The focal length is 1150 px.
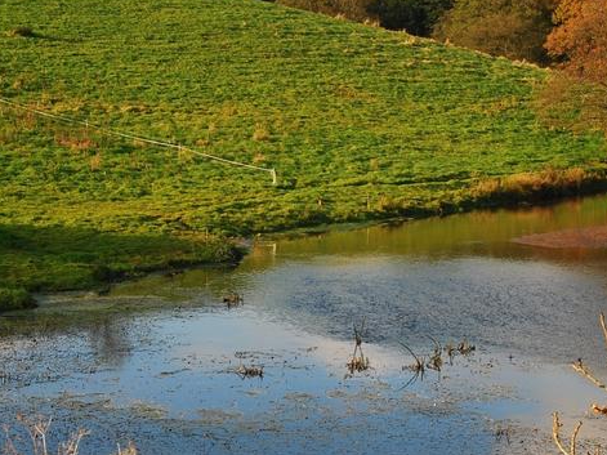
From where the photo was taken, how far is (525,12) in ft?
206

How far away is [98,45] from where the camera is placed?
47.1 m

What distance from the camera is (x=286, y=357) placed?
53.7 feet

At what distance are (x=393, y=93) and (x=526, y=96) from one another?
5.85 m

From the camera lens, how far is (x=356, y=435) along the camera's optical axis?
41.9 ft

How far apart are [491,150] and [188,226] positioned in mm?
15194

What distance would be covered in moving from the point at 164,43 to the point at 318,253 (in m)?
25.9

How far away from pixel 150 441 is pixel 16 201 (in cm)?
1695

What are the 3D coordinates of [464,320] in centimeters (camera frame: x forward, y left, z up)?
(1847, -261, -150)

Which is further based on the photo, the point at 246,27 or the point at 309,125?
the point at 246,27

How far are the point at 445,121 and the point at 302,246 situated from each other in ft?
56.7

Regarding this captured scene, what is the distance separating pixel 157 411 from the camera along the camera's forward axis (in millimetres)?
13900

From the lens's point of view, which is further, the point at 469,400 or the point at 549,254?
the point at 549,254

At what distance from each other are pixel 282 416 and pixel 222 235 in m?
13.4

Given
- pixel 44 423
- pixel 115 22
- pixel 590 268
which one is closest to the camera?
pixel 44 423

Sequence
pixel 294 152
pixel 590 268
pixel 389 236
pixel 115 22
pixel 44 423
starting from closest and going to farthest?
pixel 44 423
pixel 590 268
pixel 389 236
pixel 294 152
pixel 115 22

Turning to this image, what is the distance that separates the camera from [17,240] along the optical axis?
80.3 ft

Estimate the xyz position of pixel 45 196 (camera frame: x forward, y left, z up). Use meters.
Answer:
(29.45, 6.51, 0.79)

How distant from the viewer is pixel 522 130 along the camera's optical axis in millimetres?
41976

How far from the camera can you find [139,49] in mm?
47447

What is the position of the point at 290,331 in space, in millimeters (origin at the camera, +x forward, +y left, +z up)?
(18031, 197, -1634)

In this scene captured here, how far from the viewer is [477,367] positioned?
1541 cm
